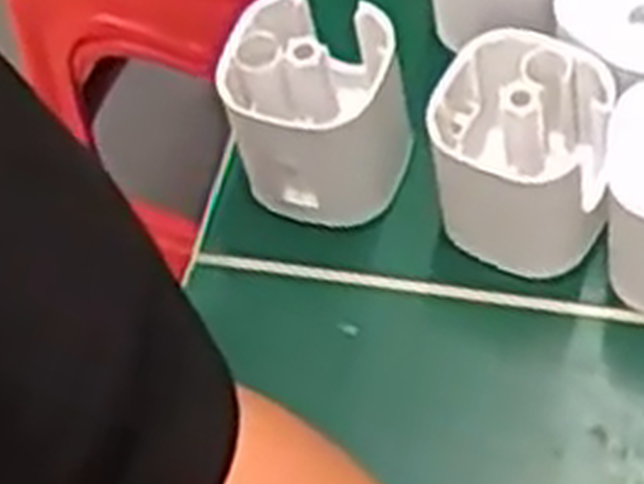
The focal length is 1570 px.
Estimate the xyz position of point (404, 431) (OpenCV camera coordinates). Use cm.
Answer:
(2.7, 6.2, 51.7)

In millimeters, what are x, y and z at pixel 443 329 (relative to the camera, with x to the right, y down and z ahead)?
(42, 30, 541)

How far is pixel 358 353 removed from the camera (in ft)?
1.76

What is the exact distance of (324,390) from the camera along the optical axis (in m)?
0.53

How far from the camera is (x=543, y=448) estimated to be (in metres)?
0.51

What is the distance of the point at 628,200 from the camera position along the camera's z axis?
0.50m

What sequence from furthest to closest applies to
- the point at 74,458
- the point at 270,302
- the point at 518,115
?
the point at 270,302 > the point at 518,115 > the point at 74,458

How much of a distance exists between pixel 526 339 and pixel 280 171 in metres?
0.10

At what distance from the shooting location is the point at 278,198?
21.93 inches

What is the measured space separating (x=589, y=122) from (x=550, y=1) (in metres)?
0.05

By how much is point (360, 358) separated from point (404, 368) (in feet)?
0.05

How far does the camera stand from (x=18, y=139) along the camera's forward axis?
406 mm

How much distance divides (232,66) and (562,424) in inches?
6.36

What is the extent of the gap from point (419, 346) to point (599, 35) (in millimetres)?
123

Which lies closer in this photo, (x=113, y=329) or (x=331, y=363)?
(x=113, y=329)

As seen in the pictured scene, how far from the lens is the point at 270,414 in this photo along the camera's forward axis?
466 millimetres

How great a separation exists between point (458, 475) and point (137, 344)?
14.1 cm

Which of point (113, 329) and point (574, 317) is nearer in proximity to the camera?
point (113, 329)

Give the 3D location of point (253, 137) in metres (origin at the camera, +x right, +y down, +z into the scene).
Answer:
(-0.023, -0.035, 0.530)

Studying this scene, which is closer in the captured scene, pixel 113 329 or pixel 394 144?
pixel 113 329

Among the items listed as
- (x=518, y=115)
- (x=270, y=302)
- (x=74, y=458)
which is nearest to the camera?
(x=74, y=458)

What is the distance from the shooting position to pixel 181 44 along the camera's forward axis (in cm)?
107.1

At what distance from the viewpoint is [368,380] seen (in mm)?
530
